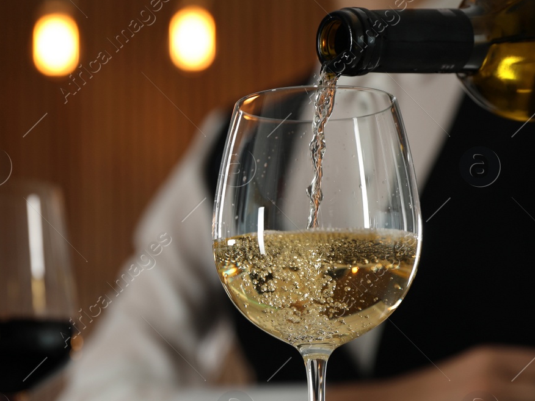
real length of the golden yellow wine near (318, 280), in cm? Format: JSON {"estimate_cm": 7.8}
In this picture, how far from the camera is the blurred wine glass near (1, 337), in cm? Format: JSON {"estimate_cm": 82.0}
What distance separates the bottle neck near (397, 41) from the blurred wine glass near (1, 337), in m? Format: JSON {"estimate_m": 0.287}
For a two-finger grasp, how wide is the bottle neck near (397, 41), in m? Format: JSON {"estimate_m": 0.025}
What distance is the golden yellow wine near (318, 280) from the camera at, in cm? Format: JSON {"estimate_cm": 62.3}
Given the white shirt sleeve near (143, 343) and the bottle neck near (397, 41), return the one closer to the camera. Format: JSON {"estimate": "bottle neck"}
